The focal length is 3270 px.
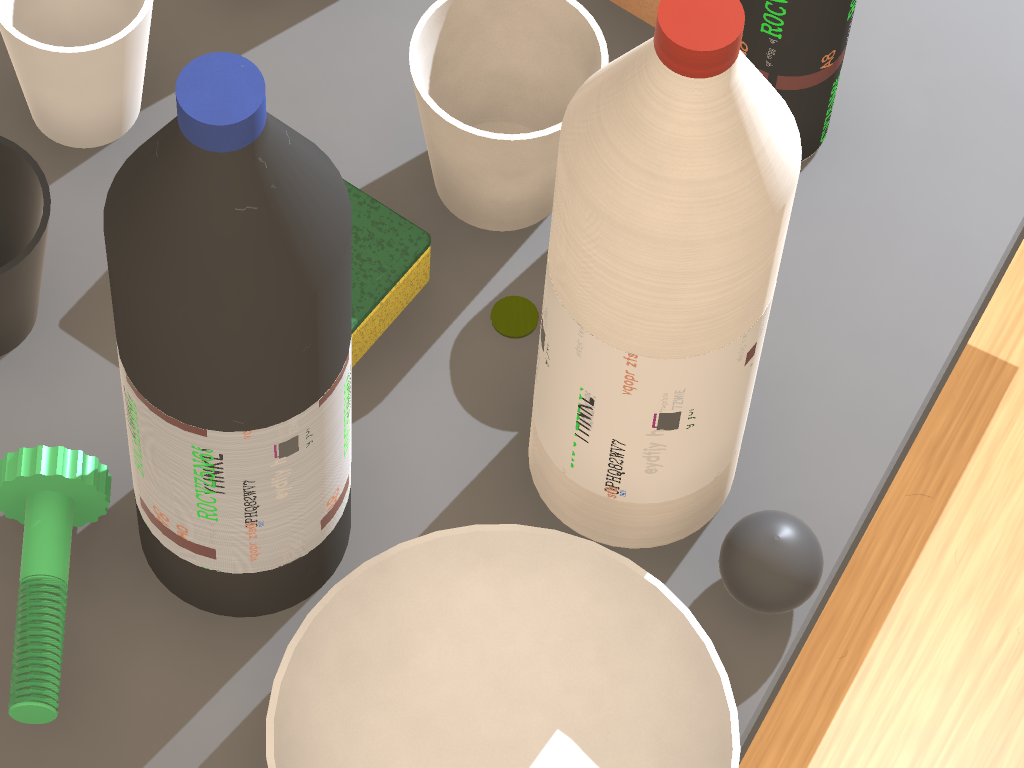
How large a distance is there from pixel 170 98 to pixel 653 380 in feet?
1.083

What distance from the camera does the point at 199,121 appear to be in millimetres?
1084

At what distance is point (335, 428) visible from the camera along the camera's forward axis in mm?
1247

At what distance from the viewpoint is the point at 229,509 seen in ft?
4.119

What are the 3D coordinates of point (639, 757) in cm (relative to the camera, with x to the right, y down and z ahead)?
(5.1, 14.9, 130.5)

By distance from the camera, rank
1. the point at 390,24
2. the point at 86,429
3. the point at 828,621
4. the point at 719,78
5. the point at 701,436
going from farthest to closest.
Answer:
1. the point at 828,621
2. the point at 390,24
3. the point at 86,429
4. the point at 701,436
5. the point at 719,78

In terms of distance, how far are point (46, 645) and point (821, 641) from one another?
112.9 cm

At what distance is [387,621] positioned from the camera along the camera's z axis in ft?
4.317

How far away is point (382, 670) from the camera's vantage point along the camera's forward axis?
131.5cm

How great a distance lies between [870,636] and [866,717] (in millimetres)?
64

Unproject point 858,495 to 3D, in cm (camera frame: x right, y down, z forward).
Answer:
(14.6, 4.7, 137.9)

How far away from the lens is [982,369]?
246.3cm

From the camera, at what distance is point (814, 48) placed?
1.380 m

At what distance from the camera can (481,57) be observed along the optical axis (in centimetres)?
142.8

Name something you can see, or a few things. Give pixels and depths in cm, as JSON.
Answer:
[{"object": "ball", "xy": [771, 562], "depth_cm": 131.5}, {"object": "bottle", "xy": [234, 346], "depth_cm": 115.1}]

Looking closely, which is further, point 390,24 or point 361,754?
point 390,24

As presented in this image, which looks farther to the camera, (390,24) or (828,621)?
(828,621)

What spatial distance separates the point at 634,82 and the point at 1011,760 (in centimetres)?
125.6
